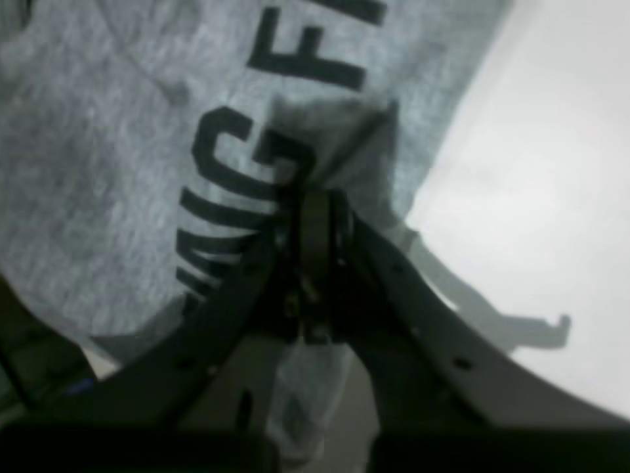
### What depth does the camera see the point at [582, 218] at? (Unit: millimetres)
119 millimetres

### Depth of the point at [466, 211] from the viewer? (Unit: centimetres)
13.3 centimetres

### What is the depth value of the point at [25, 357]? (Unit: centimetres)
24.3 centimetres

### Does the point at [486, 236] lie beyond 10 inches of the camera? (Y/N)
N

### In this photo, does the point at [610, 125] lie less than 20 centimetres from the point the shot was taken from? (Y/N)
Y

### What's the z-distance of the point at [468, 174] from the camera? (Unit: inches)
5.1 inches

